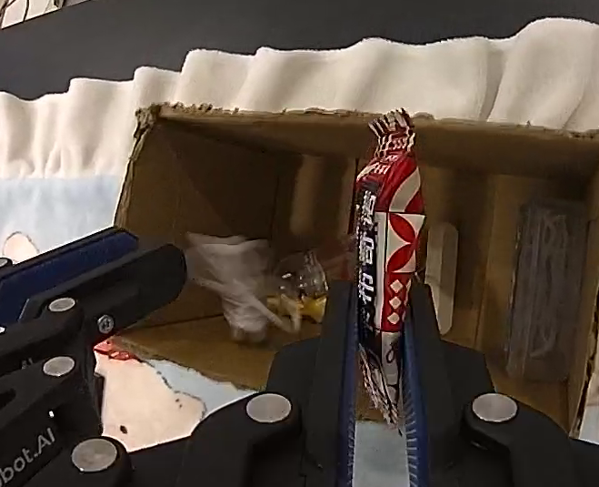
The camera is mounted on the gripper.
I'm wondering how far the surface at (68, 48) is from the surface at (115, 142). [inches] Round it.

6 in

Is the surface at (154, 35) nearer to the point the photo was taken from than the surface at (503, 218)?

No

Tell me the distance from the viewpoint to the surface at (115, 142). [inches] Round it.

17 in

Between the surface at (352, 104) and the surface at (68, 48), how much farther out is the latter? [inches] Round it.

6 in

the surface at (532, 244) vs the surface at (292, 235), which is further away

The surface at (292, 235)

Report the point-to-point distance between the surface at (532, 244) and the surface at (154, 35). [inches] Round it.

14 in

